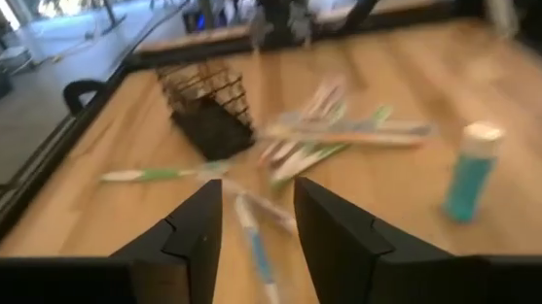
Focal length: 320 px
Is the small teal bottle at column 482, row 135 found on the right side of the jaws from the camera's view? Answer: Yep.
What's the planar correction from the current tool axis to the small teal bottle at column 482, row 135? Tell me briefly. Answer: Shift 0.182 meters to the right and 0.029 meters down.
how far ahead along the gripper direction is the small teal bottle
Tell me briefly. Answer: 0.130 meters more.
